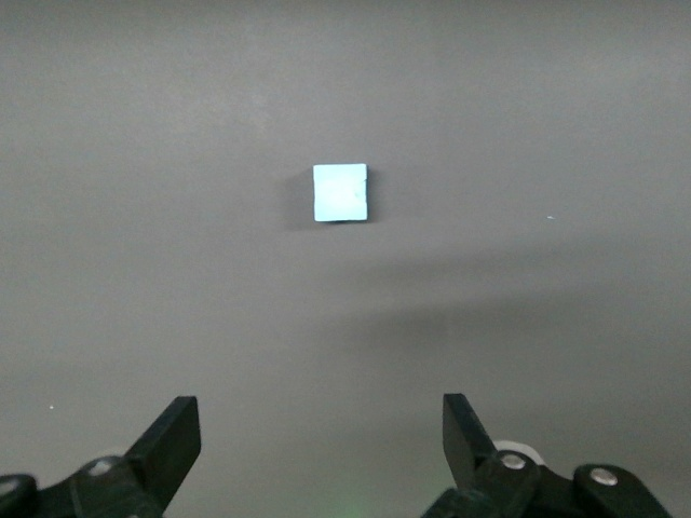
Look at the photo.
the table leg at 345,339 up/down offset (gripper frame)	Table leg not visible
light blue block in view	Y
